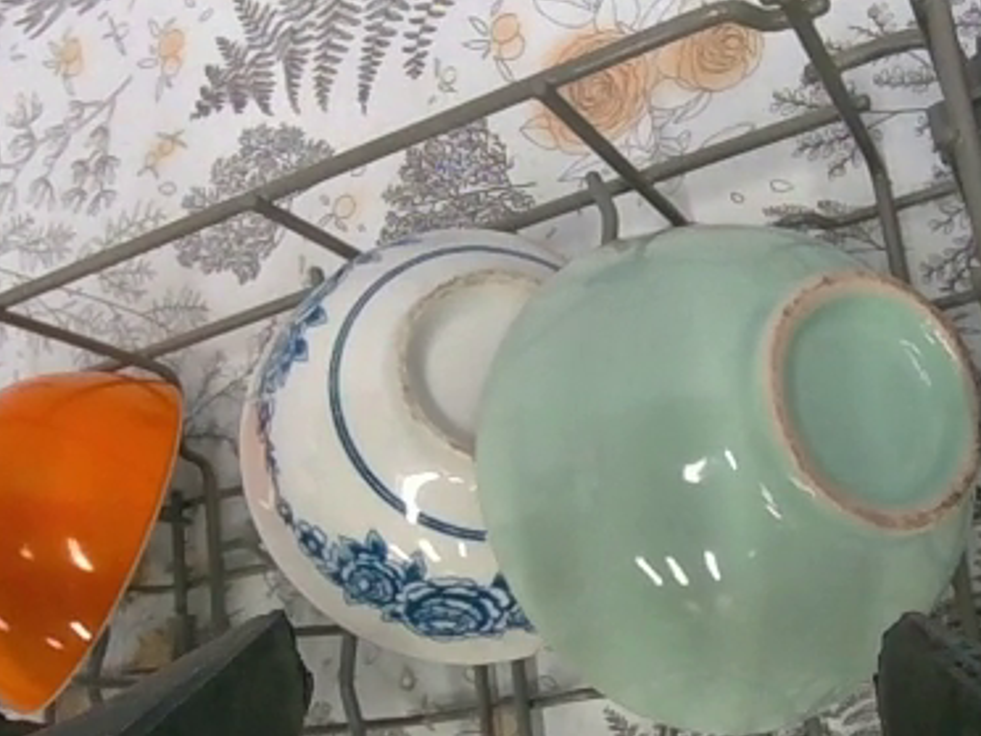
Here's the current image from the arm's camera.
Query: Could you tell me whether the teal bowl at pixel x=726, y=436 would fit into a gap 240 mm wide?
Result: Yep
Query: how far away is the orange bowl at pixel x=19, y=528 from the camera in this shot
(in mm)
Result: 332 mm
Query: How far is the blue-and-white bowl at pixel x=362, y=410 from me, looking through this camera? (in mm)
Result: 259 mm
